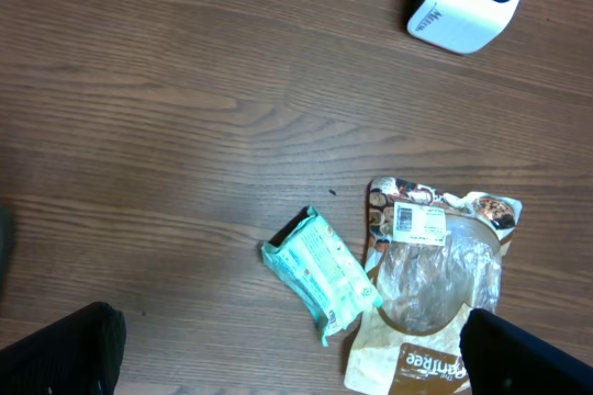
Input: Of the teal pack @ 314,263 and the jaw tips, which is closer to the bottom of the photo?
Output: The jaw tips.
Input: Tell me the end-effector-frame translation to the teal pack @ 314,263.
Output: 2.3 centimeters to the right, 13.2 centimeters down, 20.6 centimeters forward.
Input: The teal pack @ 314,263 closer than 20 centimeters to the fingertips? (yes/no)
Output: No.
